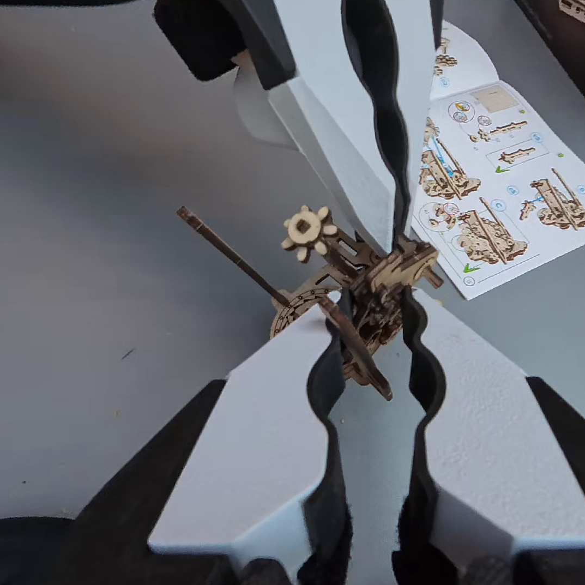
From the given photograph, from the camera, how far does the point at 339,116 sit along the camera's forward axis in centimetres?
12.7

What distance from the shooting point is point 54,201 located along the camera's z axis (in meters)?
0.285

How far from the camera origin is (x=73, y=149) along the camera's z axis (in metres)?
0.307

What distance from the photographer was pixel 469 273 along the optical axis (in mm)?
237

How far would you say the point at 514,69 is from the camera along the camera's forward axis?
337 mm

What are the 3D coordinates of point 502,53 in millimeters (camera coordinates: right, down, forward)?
(176, -195, 348)

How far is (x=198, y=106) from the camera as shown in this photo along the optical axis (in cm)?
32.5

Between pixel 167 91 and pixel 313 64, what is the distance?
241 mm

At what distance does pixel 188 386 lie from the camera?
0.217 metres

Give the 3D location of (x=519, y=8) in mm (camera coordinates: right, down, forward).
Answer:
(209, -256, 383)

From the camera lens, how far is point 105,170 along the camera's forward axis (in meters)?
0.297

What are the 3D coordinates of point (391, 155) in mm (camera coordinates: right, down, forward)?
(35, -46, 147)

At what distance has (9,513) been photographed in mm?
195
